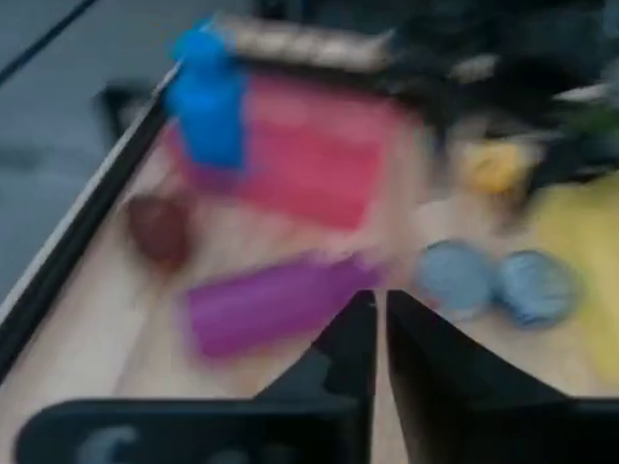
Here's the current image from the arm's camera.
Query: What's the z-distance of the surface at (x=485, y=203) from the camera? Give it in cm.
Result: That's 55.2 cm.
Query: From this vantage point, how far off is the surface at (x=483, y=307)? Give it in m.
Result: I'd estimate 0.425 m.
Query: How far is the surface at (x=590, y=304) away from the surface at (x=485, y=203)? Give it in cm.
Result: Roughly 17.8 cm in a straight line.
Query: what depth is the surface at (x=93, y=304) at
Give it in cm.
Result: Roughly 44.6 cm from the viewpoint.
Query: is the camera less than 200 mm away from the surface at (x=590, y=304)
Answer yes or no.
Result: no
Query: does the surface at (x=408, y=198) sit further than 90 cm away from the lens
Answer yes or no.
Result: no
